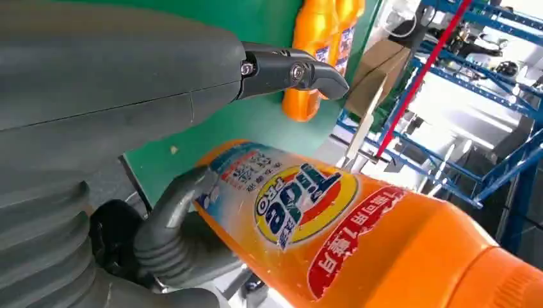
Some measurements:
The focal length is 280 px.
depth of the surface at <168, 144>
Round it.
Answer:
Approx. 16 inches.
Where along the depth axis is the surface at <145, 153>, counting from the camera? Round it.
Answer:
Approx. 15 inches.
